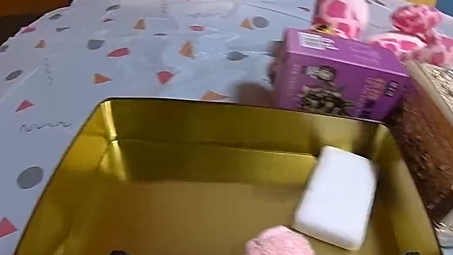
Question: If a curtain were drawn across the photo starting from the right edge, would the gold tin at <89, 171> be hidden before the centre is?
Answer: No.

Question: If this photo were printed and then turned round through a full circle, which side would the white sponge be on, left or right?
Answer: Right.

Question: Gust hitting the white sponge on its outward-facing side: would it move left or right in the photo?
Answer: Left.

